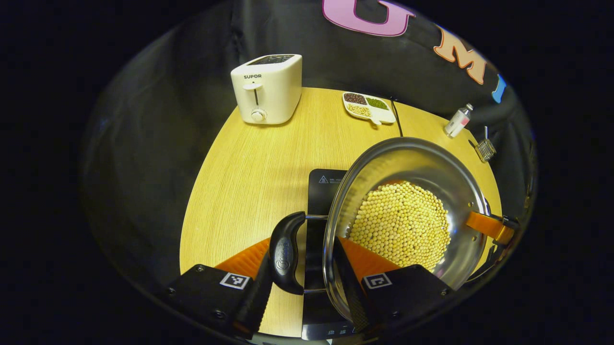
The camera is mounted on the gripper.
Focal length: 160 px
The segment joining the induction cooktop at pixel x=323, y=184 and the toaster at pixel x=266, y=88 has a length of 22.4 centimeters.
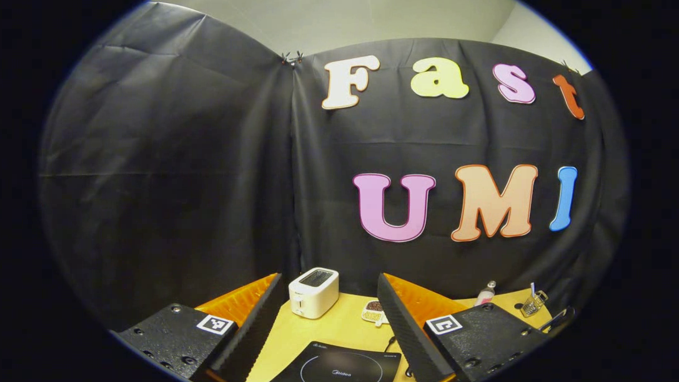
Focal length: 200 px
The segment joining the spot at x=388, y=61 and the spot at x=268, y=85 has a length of 59.7 centimeters.
